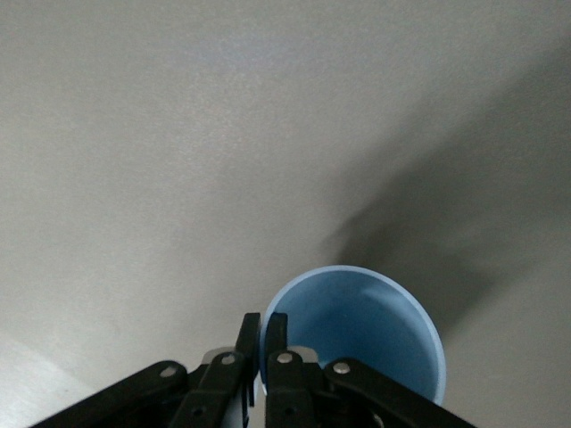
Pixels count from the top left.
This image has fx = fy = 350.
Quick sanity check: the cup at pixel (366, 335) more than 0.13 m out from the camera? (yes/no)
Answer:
yes
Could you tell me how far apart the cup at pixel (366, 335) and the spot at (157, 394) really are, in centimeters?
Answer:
12.8 cm
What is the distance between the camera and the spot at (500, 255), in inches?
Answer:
6.7 in
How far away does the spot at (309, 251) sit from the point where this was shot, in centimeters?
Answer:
20.0 cm
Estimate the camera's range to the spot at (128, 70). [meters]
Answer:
0.173 m
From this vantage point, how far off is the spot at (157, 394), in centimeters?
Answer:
10.2 cm
